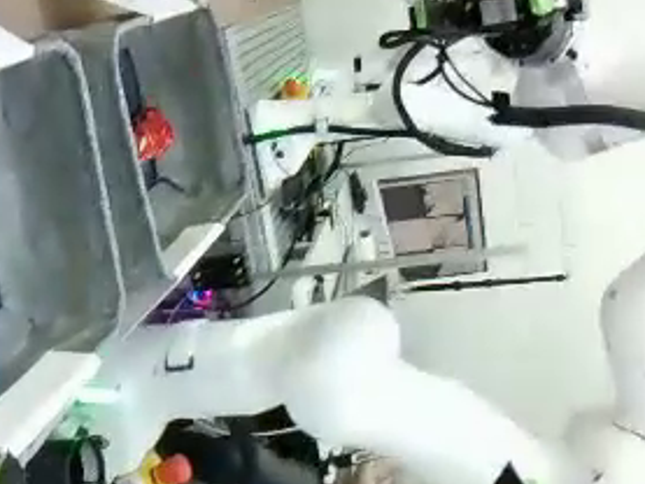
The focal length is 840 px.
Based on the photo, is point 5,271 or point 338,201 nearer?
point 5,271

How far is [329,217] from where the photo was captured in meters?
2.558

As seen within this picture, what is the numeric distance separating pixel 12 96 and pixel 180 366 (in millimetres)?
411

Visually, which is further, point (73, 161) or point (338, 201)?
point (338, 201)

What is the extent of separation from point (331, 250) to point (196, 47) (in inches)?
64.73

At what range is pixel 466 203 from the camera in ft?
8.935

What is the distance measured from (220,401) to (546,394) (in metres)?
3.060

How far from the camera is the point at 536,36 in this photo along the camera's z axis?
70.6cm

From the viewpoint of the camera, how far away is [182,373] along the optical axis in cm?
90.2

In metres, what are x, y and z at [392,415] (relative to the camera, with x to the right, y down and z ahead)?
(0.072, 0.171, 0.829)

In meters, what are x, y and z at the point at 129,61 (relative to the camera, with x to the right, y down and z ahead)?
(-0.206, -0.198, 0.886)

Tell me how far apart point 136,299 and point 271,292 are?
140.2cm

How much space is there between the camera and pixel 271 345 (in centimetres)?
89.9

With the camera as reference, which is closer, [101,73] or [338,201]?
[101,73]

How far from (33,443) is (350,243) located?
2233 millimetres

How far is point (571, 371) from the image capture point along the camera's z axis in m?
3.645

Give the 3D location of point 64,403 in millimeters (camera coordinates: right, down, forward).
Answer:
(-169, 107, 530)

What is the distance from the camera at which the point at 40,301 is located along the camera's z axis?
2.043 ft

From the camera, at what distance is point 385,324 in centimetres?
90.9

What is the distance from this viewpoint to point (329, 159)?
258.1 centimetres

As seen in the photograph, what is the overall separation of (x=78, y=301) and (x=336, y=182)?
2.160m
